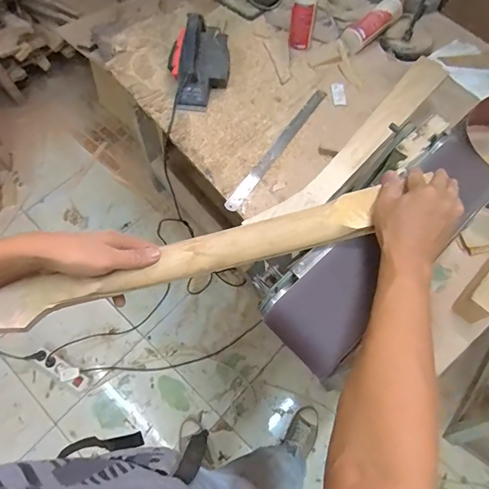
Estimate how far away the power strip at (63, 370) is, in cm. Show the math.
Opposite edges: (33, 354), (87, 386)
Real size ≈ 22.7 cm
Size in pixels = √((87 - 33)² + (386 - 354)²) = 63 px
Focal length ≈ 380 px
Depth = focal length · real size / size in pixels = 380 · 22.7 / 63 = 136.9 cm
